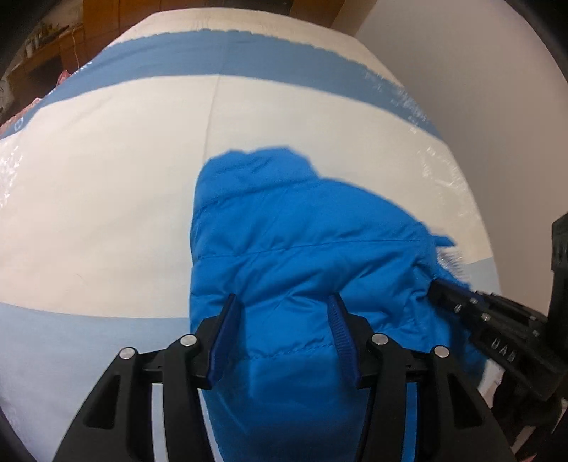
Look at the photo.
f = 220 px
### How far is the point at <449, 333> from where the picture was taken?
About 128 mm.

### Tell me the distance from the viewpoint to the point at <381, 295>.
About 126 mm.

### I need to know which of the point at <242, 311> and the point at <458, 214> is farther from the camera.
The point at <458, 214>.

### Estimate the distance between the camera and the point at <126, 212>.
About 164 mm.

